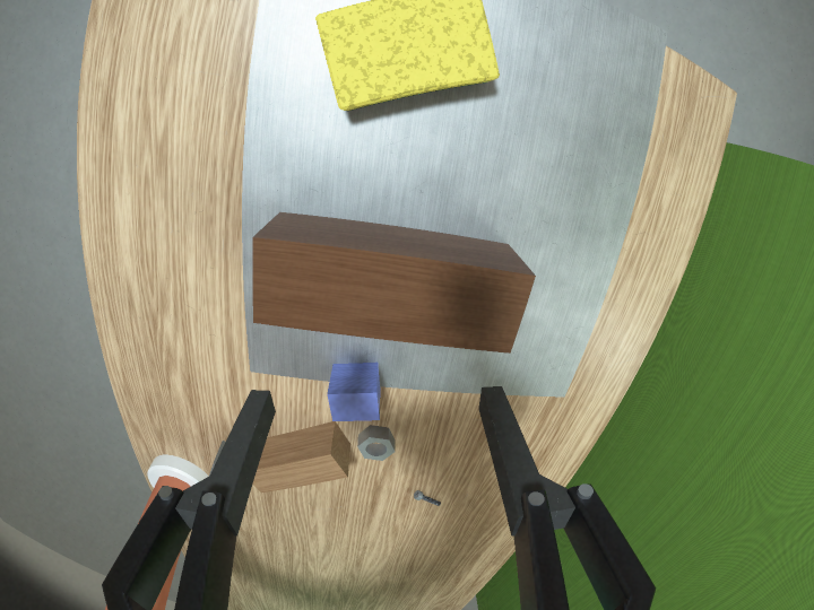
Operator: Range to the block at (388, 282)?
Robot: 22.7 cm
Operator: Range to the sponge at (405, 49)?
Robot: 19.4 cm
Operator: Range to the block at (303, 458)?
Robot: 32.6 cm
